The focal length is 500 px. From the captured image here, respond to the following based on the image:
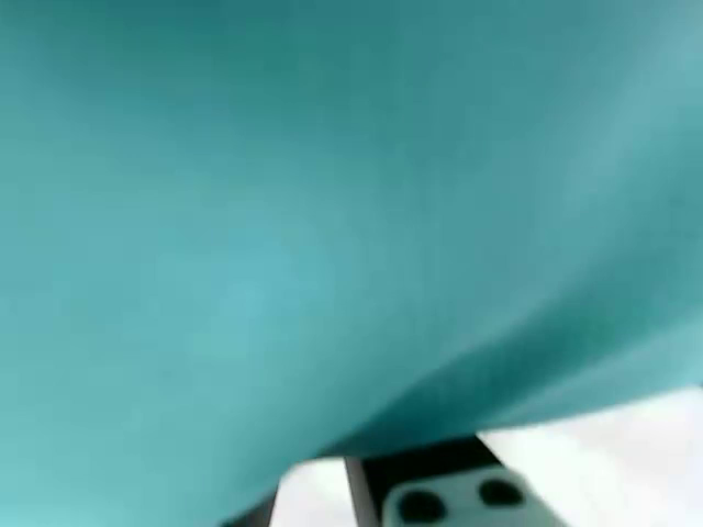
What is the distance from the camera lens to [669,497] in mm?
136

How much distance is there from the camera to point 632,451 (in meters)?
0.132

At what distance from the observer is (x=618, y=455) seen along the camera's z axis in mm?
132

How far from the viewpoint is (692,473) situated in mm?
134

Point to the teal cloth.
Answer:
(275, 220)

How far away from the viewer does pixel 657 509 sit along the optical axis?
137mm
